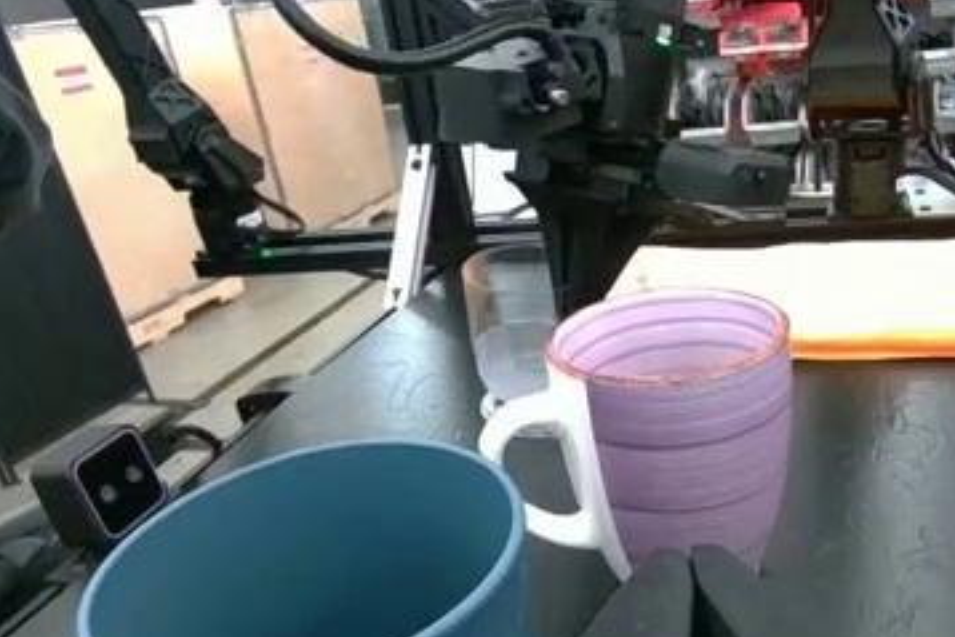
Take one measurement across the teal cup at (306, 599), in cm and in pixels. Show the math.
Real size: about 8.4 cm
Opposite edges: (81, 599), (529, 599)
Size in the image = 529 - 81 = 448 px
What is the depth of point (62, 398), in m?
2.365
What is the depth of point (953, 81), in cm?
197.2
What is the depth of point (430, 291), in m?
0.706
